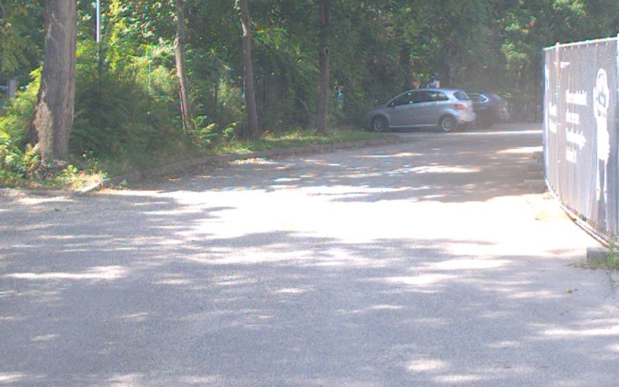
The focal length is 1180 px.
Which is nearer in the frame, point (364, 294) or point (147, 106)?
point (364, 294)

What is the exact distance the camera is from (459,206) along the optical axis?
15.5 meters

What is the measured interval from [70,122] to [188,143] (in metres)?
5.52

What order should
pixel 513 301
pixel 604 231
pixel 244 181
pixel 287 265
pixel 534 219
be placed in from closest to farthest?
1. pixel 513 301
2. pixel 287 265
3. pixel 604 231
4. pixel 534 219
5. pixel 244 181

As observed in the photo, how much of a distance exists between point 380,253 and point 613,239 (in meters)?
2.21

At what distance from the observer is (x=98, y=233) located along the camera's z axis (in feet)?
42.4

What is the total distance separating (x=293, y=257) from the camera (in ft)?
36.5

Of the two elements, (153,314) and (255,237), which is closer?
(153,314)

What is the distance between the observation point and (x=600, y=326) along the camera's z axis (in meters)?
7.85

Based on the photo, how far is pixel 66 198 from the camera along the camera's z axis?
1659 cm

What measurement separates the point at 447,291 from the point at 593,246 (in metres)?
2.21

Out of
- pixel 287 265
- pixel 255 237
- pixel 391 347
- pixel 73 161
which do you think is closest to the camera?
pixel 391 347

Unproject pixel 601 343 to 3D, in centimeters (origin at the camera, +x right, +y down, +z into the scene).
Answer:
(180, 88, 729)

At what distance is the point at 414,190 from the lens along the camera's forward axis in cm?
1759

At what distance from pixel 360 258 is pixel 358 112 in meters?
36.6

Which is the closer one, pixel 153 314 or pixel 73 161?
pixel 153 314

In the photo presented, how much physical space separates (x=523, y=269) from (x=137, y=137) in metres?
11.9

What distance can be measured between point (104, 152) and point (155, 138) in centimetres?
280

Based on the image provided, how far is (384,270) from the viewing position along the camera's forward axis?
10214 millimetres

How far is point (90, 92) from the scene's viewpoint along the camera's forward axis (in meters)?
20.6

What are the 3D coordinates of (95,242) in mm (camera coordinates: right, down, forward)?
(-2189, 465, 12267)

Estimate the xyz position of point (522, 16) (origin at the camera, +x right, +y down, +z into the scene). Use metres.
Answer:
(11.70, -9.26, 63.83)

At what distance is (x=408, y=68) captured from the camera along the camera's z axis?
4879 cm
